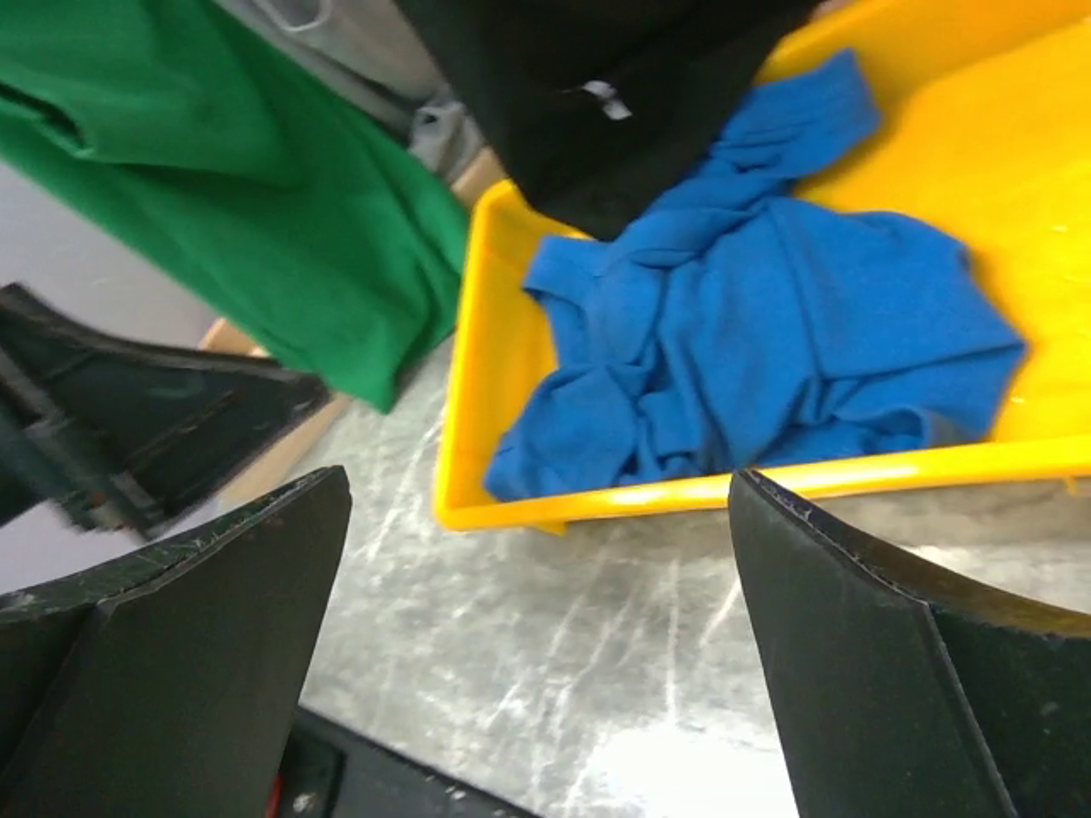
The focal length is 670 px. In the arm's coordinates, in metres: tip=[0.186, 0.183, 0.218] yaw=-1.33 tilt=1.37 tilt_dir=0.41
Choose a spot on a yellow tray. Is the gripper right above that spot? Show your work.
Yellow tray: pixel (979, 80)
Where the gripper would land: (856, 601)
Gap right in the picture ≈ 0.106 m
Gap up in the picture ≈ 0.246 m
Picture right, in the arm's axes = (cos(yaw), sin(yaw)) = (cos(-1.33), sin(-1.33)) = (0.238, -0.971)
Picture up, in the arm's axes = (-sin(yaw), cos(yaw)) = (0.971, 0.238)
Move = gap right × picture right + gap up × picture up = 0.106 × (0.238, -0.971) + 0.246 × (0.971, 0.238) = (0.264, -0.044) m
Goal = tip + move = (0.186, 0.183) + (0.264, -0.044) = (0.450, 0.139) m
Length of the move = √(0.264² + (-0.044)²) = 0.268 m
Lined up (within 0.02 m)? 0.268 ≥ 0.02, so no
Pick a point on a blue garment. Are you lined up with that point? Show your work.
Blue garment: pixel (756, 324)
Where the gripper would land: (856, 601)
Gap right in the picture ≈ -0.016 m
Gap up in the picture ≈ 0.135 m
Picture right, in the arm's axes = (cos(yaw), sin(yaw)) = (cos(-1.33), sin(-1.33)) = (0.238, -0.971)
Picture up, in the arm's axes = (-sin(yaw), cos(yaw)) = (0.971, 0.238)
Move = gap right × picture right + gap up × picture up = -0.016 × (0.238, -0.971) + 0.135 × (0.971, 0.238) = (0.127, 0.048) m
Goal = tip + move = (0.186, 0.183) + (0.127, 0.048) = (0.313, 0.231) m
Length of the move = √(0.127² + 0.048²) = 0.136 m
Lined up (within 0.02 m)? 0.136 ≥ 0.02, so no
